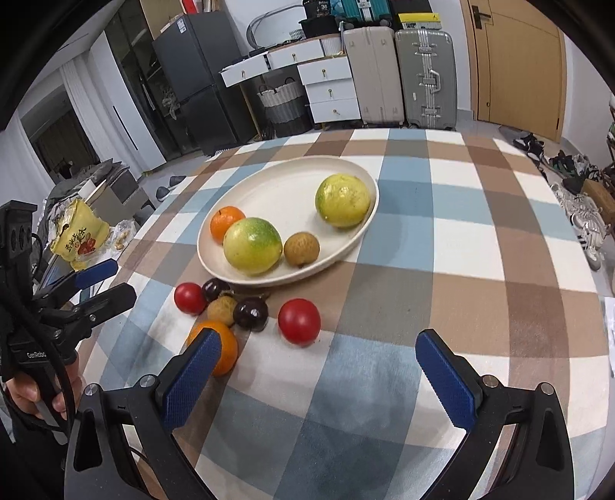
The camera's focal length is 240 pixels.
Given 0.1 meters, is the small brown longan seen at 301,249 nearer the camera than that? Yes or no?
no
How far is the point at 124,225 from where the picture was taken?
0.667 meters
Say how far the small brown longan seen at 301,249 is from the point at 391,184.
0.165 meters
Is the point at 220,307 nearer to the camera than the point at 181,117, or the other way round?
the point at 220,307
